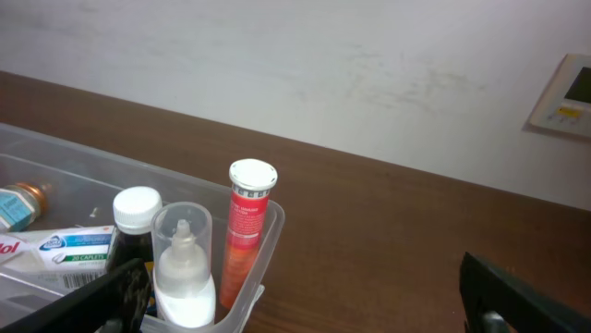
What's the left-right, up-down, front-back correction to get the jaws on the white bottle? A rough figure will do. It needs 59 mm to the left, 53 mm down and 49 mm forward.
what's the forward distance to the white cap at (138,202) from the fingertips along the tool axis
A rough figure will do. 105 mm in the pointing direction.
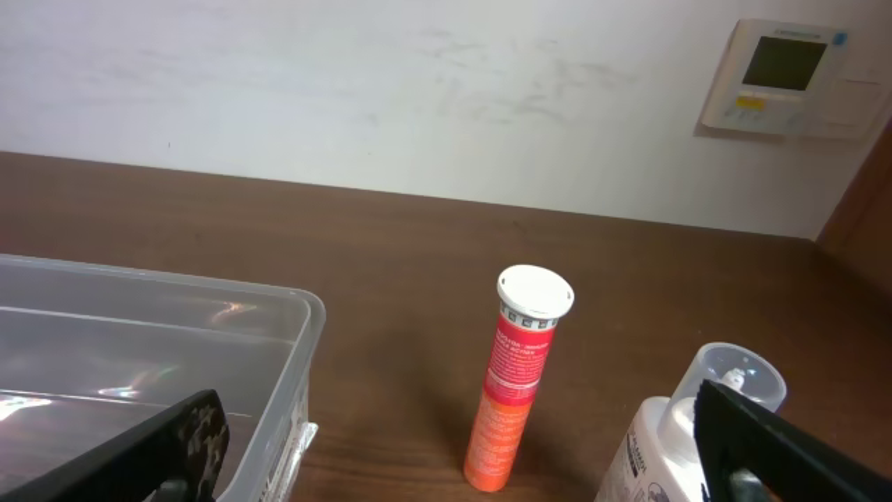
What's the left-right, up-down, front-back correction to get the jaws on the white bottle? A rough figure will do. It needs 88 mm to the right, 91 mm down and 60 mm forward.
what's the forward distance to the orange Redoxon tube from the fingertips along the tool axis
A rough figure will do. 107 mm in the pointing direction.
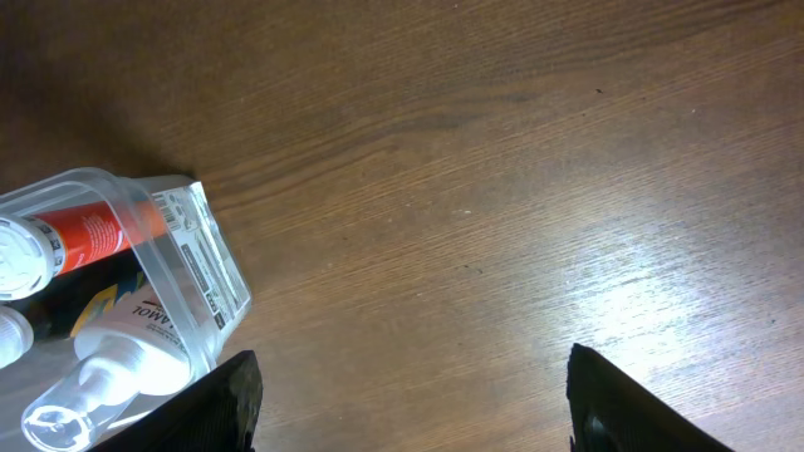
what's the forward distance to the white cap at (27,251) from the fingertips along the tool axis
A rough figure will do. 65 mm in the pointing direction.
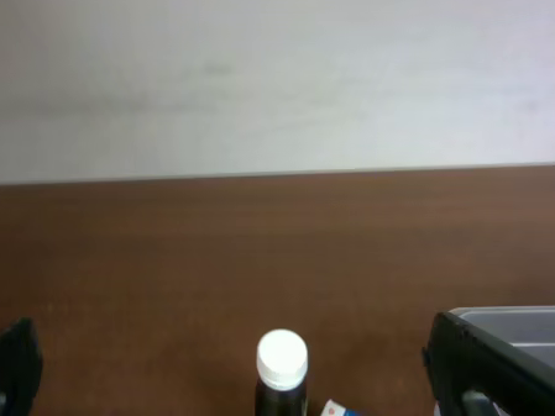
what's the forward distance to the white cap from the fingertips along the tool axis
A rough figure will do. 103 mm in the pointing direction.
